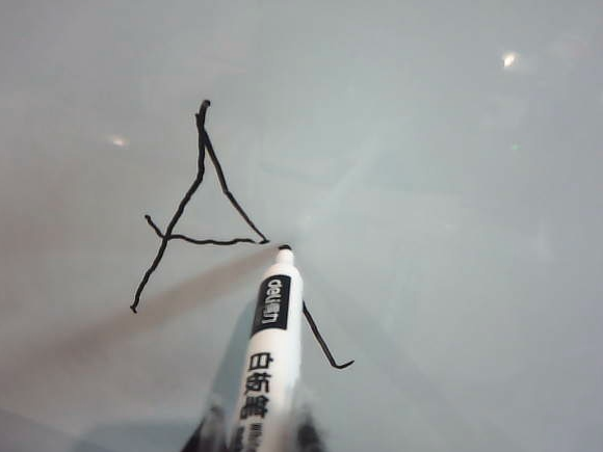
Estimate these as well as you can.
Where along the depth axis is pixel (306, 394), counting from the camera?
0.233 m
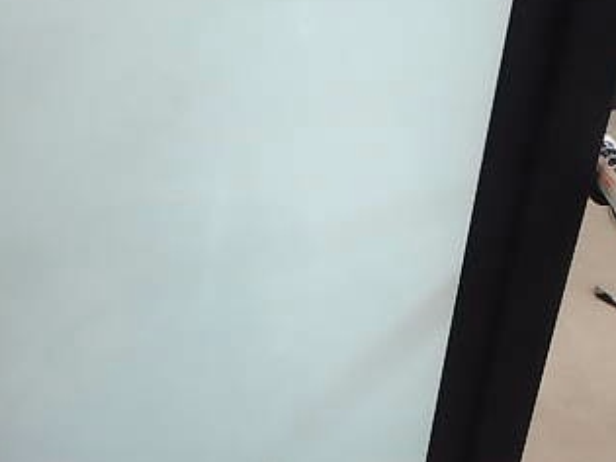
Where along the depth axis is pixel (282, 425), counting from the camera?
0.377 m
